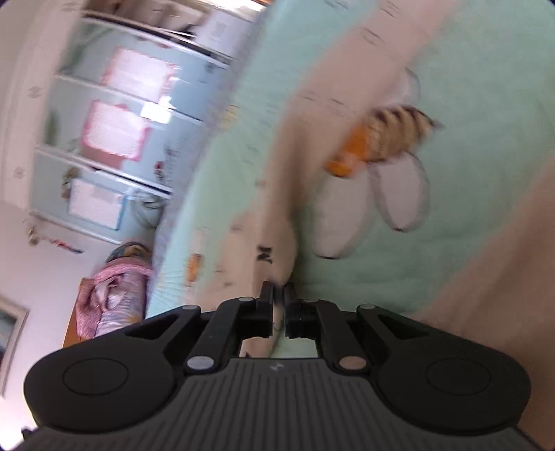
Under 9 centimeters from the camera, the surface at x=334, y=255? no
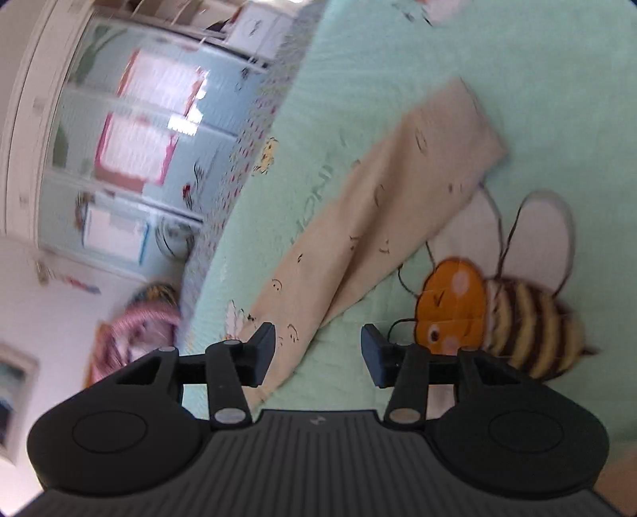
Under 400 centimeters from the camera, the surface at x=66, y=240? yes
